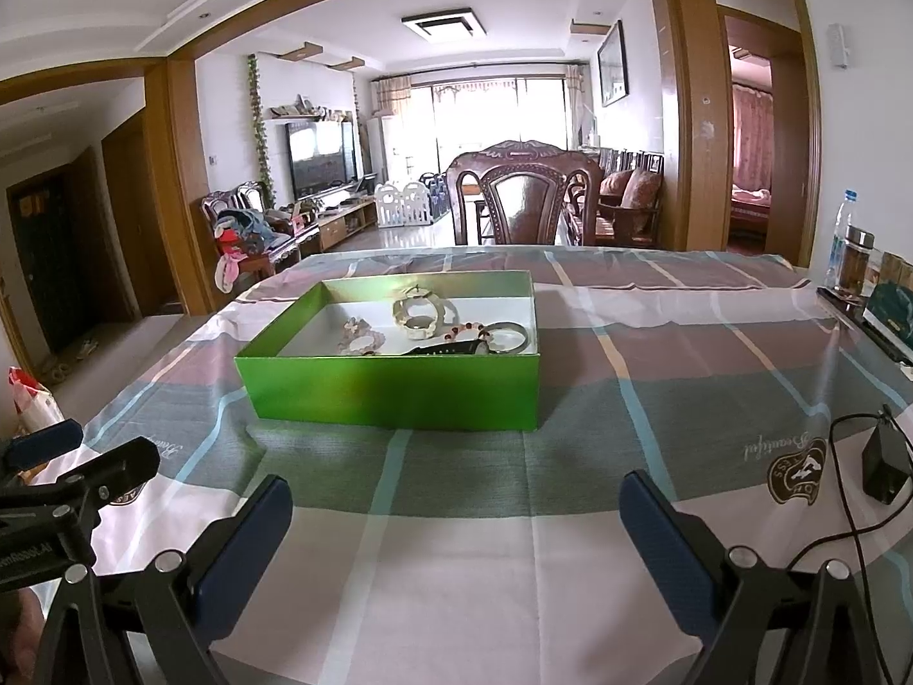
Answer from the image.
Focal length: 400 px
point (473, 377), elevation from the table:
5.5cm
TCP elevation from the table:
12.6cm
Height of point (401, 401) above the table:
3.1cm
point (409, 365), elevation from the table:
6.7cm
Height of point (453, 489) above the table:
0.0cm
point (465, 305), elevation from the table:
2.8cm
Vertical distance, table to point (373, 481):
0.0cm
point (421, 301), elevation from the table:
3.9cm
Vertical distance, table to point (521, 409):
2.4cm
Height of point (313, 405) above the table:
2.2cm
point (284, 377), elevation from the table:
5.3cm
